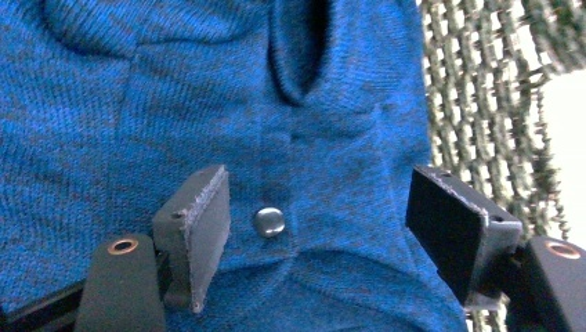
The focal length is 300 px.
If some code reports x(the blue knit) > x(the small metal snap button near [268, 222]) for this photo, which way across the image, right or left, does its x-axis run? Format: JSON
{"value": "left"}
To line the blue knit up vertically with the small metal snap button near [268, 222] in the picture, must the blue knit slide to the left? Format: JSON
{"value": "no"}
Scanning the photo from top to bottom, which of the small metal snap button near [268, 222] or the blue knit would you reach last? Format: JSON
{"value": "the small metal snap button"}
